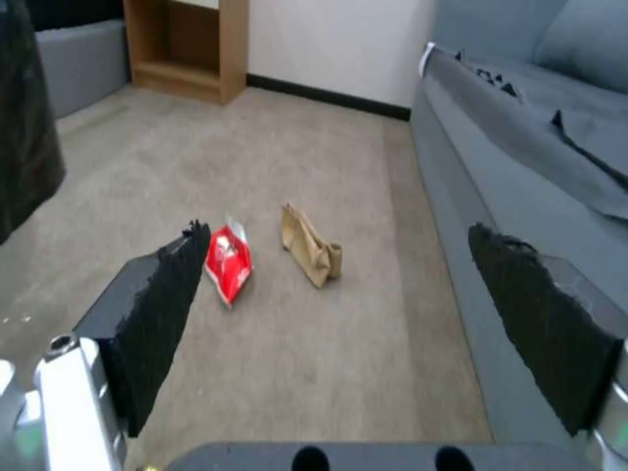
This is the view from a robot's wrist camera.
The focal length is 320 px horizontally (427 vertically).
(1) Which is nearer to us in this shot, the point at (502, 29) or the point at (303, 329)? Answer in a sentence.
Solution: Of the point at (502, 29) and the point at (303, 329), the one in front from the camera's view is the point at (303, 329).
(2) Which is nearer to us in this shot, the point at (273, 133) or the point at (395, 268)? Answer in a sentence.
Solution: Of the point at (273, 133) and the point at (395, 268), the one in front from the camera's view is the point at (395, 268).
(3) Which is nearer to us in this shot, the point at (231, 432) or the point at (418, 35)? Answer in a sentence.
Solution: Of the point at (231, 432) and the point at (418, 35), the one in front from the camera's view is the point at (231, 432).
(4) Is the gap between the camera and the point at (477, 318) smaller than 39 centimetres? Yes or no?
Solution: No
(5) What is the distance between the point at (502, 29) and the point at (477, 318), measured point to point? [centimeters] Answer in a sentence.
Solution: Between the point at (502, 29) and the point at (477, 318), the distance is 107.8 centimetres.
